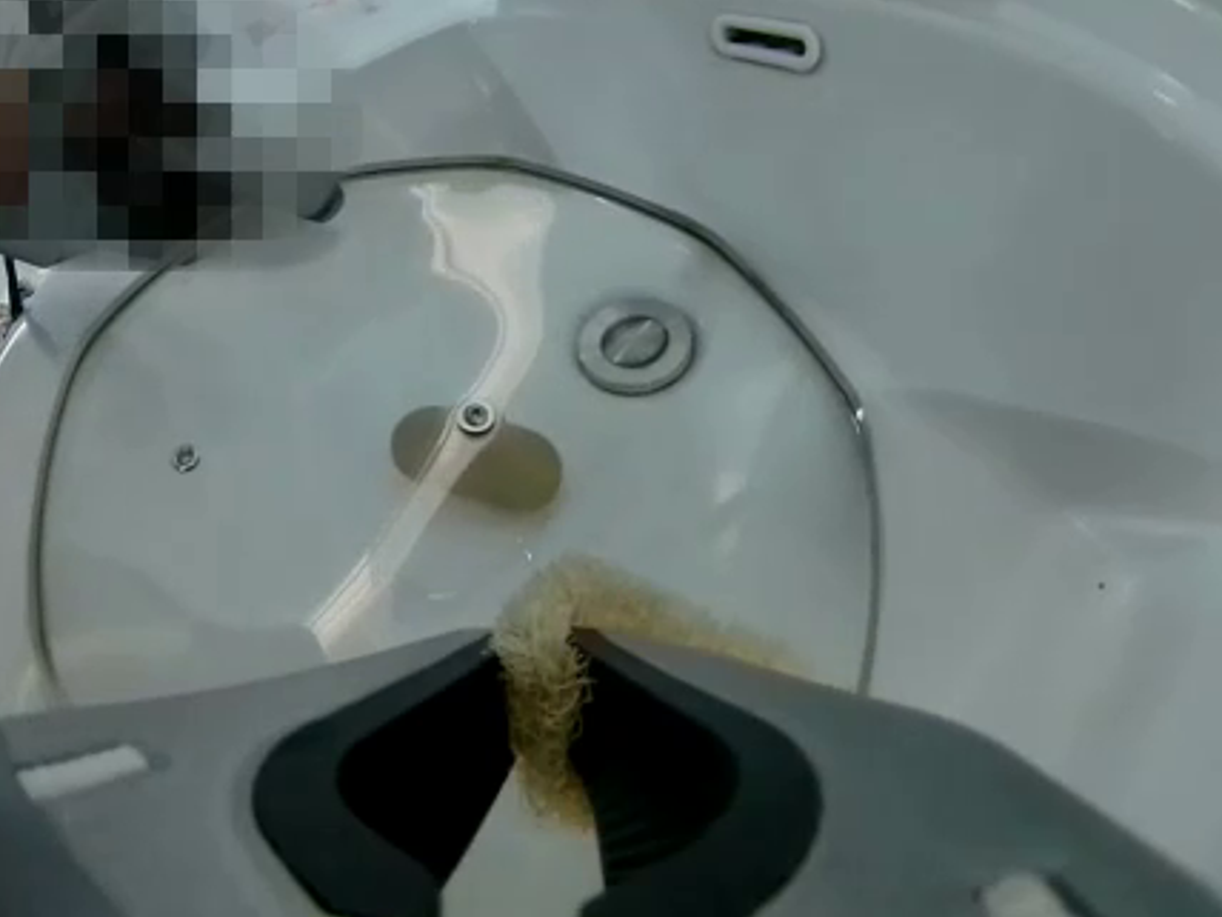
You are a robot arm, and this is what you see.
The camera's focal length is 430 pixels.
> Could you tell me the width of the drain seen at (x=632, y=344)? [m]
0.06 m or so.
